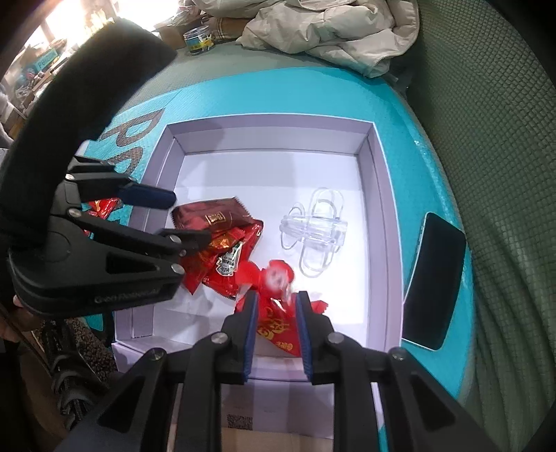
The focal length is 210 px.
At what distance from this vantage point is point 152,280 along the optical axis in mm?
89

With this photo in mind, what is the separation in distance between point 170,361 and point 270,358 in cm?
11.0

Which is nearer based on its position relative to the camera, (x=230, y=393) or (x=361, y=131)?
(x=230, y=393)

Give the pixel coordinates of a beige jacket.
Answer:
(330, 31)

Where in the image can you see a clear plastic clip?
(316, 229)

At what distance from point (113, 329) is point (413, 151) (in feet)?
1.44

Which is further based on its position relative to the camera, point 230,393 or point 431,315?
point 431,315

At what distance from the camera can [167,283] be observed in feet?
0.32

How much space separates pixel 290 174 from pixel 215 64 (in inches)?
15.17

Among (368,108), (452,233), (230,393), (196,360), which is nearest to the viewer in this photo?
(196,360)

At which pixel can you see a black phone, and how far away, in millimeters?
[434,278], 168 millimeters

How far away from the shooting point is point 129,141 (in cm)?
27.7

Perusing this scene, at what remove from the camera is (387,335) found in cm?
13.1

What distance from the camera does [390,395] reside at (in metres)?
0.05

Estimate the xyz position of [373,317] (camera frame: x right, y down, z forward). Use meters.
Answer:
(0.084, 0.069, 0.160)

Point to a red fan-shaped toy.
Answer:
(274,278)

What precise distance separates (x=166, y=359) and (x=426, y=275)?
0.22 metres

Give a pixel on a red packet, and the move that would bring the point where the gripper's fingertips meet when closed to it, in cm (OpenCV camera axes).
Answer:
[278,327], offset (0.0, 3.2, 2.1)

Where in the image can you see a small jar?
(199,40)

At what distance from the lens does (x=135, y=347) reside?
121 mm

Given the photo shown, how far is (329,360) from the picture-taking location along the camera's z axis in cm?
7.0

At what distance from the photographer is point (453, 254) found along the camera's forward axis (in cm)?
17.3

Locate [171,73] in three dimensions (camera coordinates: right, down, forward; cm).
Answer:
(-26.4, -41.1, 36.6)
